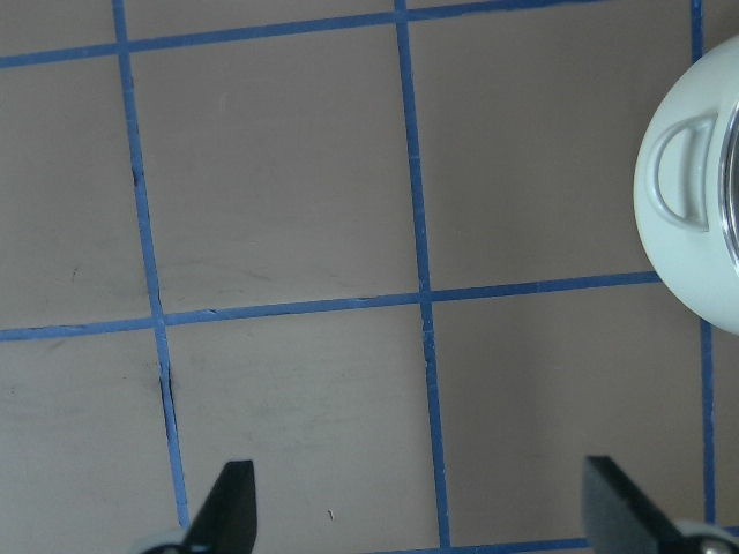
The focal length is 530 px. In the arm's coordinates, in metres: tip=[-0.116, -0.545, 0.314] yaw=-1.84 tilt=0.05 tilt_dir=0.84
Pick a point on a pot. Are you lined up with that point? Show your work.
Pot: pixel (686, 178)
Going straight down, the gripper lands at: (403, 314)
Error right in the picture ≈ 0.183 m
Error up in the picture ≈ 0.104 m
Picture right, in the arm's axes = (cos(yaw), sin(yaw)) = (cos(-1.84), sin(-1.84)) = (-0.266, -0.964)
Picture up, in the arm's axes = (-sin(yaw), cos(yaw)) = (0.964, -0.266)
Move = error right × picture right + error up × picture up = 0.183 × (-0.266, -0.964) + 0.104 × (0.964, -0.266) = (0.052, -0.204) m
New position = tip + move = (-0.116, -0.545) + (0.052, -0.204) = (-0.064, -0.749) m
Length of the move = √(0.052² + (-0.204)²) = 0.211 m
Lined up (within 0.02 m)? 0.211 ≥ 0.02, so no
